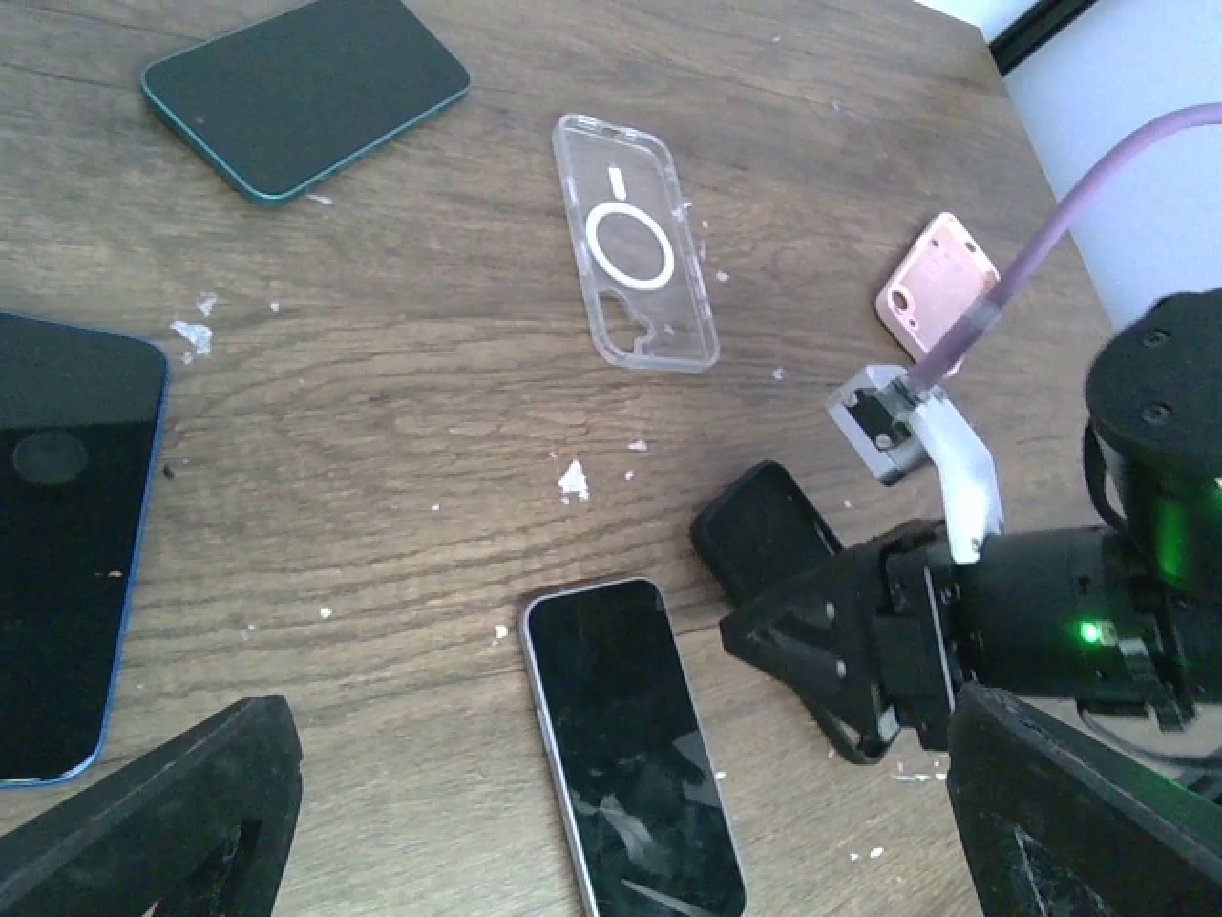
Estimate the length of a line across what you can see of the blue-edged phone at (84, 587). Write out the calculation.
Actual size ~ 14.5 cm
Edge pixels: (84, 329), (84, 772)
Size in pixels = 772 - 329 = 443 px
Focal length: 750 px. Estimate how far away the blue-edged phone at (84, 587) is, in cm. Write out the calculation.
Distance from the camera = focal length * actual size / size in pixels = 750 * 14.5 / 443 = 24.5 cm
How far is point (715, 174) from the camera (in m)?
0.475
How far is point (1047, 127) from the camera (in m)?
0.785
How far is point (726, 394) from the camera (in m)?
0.414
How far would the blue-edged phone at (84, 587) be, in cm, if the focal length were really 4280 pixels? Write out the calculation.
Distance from the camera = focal length * actual size / size in pixels = 4280 * 14.5 / 443 = 140.1 cm
